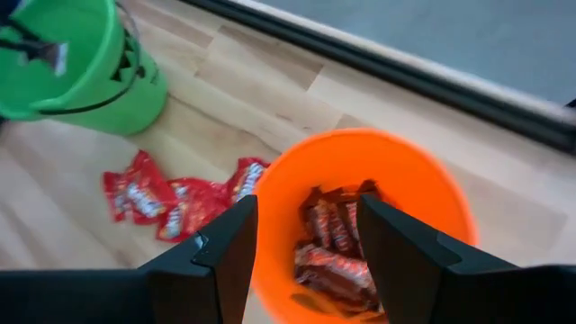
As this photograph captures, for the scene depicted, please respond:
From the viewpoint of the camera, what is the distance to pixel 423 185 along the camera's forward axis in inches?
8.16

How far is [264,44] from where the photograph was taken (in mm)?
392

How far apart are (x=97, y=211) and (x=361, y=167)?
1.162 feet

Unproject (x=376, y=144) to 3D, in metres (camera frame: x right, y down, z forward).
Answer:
(0.064, -0.011, 0.209)

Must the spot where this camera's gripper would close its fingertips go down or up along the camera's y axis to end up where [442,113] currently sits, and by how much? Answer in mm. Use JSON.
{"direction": "up", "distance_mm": 67}

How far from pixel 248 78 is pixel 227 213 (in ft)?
1.056

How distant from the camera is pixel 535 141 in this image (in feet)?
0.896

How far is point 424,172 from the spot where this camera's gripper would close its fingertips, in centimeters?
12.3

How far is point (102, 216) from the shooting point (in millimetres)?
385

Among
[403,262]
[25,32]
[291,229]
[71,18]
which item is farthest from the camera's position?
[71,18]

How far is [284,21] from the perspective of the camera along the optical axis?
37.9 cm

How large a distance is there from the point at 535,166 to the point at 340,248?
19.7cm

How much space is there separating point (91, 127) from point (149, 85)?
86 millimetres

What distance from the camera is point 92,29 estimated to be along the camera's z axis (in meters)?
0.370

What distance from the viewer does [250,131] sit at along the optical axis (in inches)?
14.16

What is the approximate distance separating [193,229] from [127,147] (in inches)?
6.65

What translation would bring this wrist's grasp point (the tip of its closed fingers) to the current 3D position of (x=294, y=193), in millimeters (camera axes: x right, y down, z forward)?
(-4, 11, 141)

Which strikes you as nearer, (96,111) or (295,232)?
(295,232)

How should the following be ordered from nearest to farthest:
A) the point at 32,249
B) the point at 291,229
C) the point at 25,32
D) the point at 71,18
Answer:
the point at 291,229 → the point at 25,32 → the point at 71,18 → the point at 32,249

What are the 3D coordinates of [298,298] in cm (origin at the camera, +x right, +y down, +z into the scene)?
(0.9, 10.6, 22.2)

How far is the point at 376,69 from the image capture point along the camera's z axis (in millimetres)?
328

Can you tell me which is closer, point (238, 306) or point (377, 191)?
point (238, 306)

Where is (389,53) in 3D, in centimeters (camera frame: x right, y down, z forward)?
(11.6, -12.0, 32.8)

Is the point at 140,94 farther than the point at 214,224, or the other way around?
the point at 140,94

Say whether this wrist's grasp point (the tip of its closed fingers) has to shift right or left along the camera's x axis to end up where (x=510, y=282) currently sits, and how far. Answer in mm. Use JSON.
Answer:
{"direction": "right", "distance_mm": 23}

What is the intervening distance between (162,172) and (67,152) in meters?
0.180

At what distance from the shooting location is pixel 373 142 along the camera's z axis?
20.8cm
